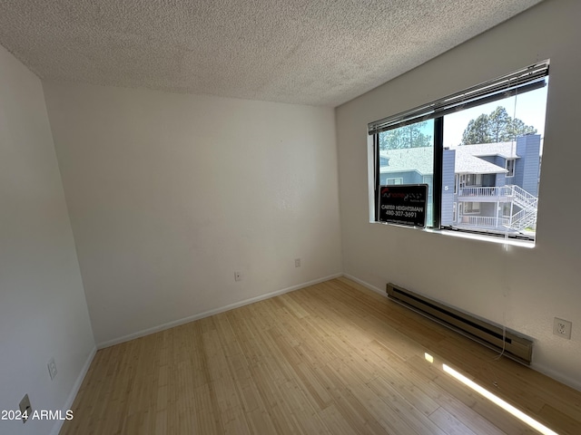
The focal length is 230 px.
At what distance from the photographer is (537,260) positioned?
154 centimetres

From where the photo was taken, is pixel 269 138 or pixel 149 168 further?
pixel 269 138

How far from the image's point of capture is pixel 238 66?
6.21 feet

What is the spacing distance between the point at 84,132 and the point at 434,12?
110 inches

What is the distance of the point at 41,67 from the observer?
1700mm

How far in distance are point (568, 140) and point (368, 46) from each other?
141 cm

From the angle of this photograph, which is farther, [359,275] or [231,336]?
[359,275]

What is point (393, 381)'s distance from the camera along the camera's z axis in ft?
5.25

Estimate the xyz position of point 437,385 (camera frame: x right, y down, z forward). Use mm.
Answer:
(996, 1144, 1552)

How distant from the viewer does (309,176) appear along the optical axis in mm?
3080

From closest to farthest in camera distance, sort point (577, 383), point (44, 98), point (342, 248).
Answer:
point (577, 383)
point (44, 98)
point (342, 248)

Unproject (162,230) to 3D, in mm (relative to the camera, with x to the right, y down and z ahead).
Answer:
(-1307, 135, 2340)

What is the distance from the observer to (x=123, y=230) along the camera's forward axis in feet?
7.15

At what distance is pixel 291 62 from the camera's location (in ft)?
6.15

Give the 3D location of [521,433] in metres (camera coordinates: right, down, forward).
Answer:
(1.24, 1.17, 1.23)

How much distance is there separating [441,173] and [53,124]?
343 cm

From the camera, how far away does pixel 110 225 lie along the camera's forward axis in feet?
6.97

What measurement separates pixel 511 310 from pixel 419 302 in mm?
722

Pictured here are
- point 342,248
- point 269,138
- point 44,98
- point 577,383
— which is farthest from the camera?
point 342,248

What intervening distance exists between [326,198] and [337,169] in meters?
0.45

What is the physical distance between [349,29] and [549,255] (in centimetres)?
198

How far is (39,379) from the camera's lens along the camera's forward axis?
1327 mm
